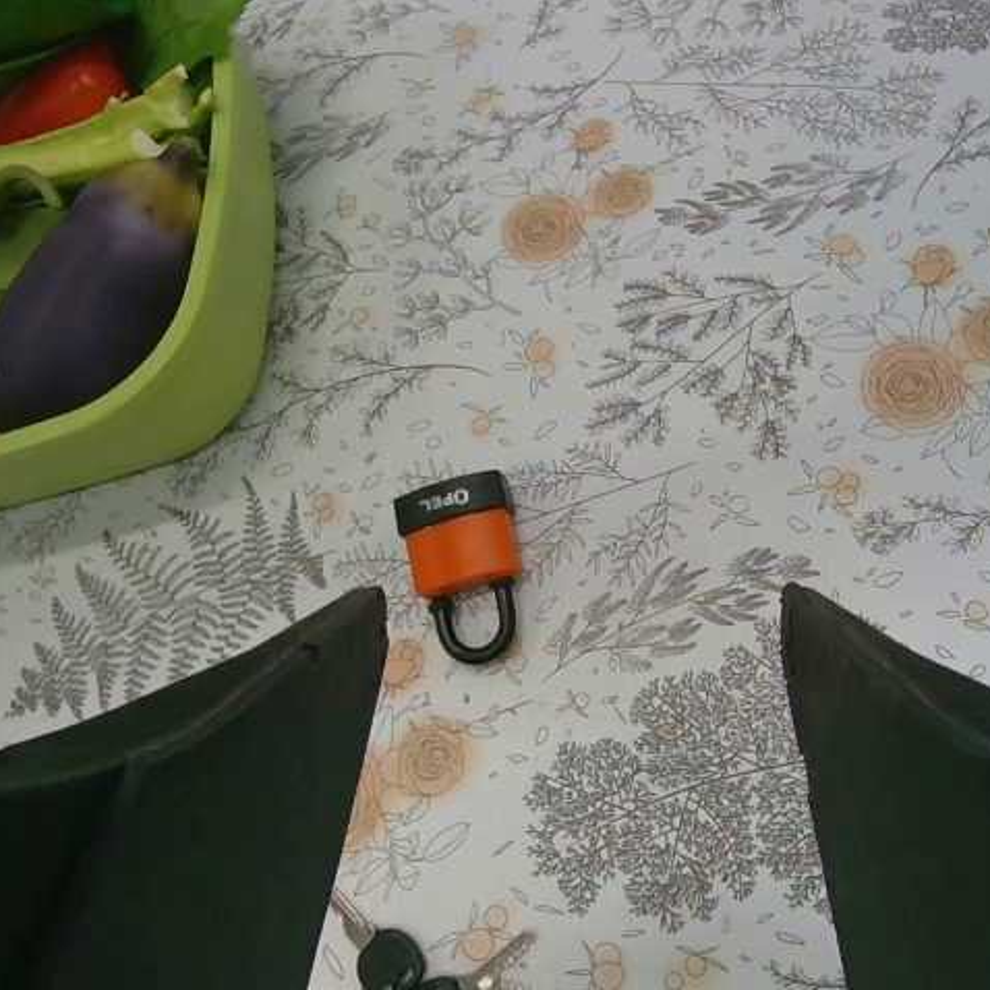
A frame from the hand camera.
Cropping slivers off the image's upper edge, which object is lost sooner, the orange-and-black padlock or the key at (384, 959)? the orange-and-black padlock
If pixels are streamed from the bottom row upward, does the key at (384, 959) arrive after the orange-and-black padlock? no
